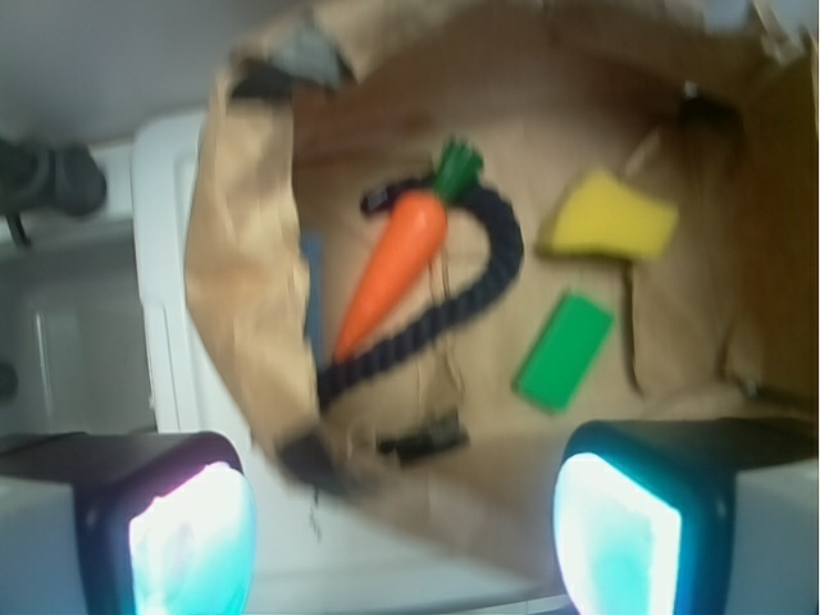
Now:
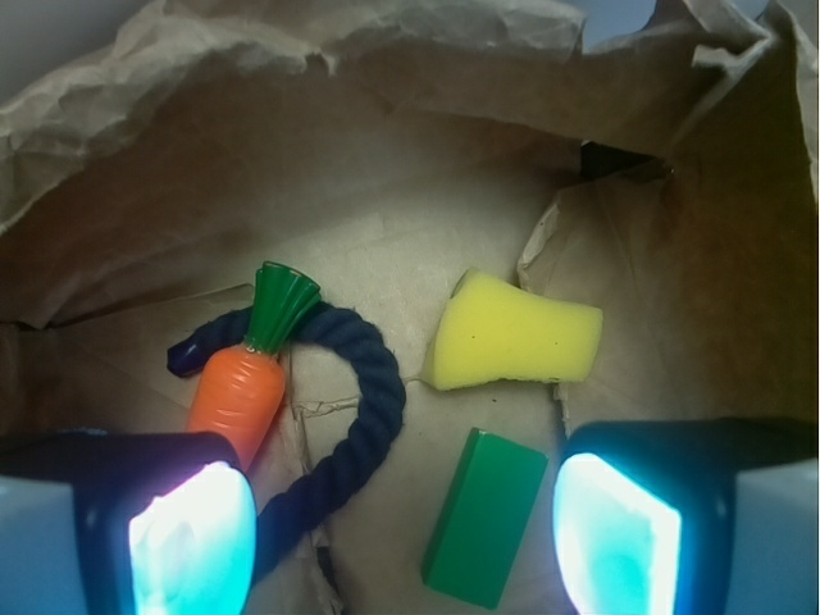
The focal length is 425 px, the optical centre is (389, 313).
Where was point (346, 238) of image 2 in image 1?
[495, 136]
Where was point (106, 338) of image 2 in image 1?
[311, 181]
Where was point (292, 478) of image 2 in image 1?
[435, 301]
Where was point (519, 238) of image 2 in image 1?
[621, 157]
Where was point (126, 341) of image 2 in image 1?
[326, 185]
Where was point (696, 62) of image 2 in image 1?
[763, 49]
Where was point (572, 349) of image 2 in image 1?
[653, 231]
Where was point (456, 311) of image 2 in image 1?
[578, 193]
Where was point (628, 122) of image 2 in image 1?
[721, 79]
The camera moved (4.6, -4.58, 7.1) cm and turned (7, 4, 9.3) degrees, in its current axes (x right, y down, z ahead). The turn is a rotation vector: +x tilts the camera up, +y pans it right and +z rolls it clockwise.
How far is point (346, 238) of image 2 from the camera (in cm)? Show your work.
Match in image 1: (495, 136)
Lens distortion: small
With the camera's turn undone = (495, 136) rotated by (-7, -4, -9.3) degrees = (436, 184)
Disparity in x = 436 − 346 = 90 px
Pixels from centre = 436 − 389 = 47 px
Depth = (focal length × move right − pixels from centre × move ahead) ÷ disparity = (425 × 4.6 − 47 × 7.1) ÷ 90 = (1955 − 333.7) ÷ 90 = 1621.3 ÷ 90 = 18.0 cm
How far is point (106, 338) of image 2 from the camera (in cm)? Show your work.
Match in image 1: (311, 181)
Lens distortion: too large to triangulate
Depth ≈ 16.6 cm
